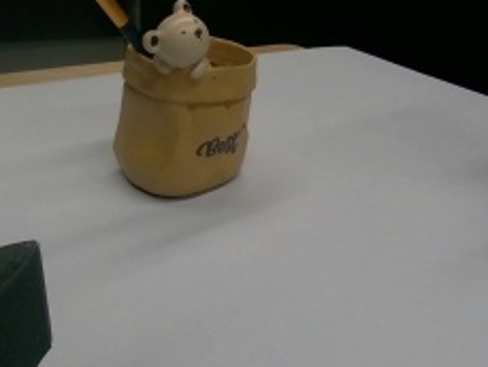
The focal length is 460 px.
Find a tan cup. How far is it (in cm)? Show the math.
Position in the image: (182, 133)
Endpoints: (122, 108), (247, 124)
Span in the image = √((247 - 122)² + (124 - 108)²) = 126 px
Real span ≈ 7.4 cm
Distance from the camera = focal length × real span / span in the image = 460 × 7.4 / 126 = 27.0 cm
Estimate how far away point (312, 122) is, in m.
0.40
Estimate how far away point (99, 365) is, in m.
0.18
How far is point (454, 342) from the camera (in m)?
0.21
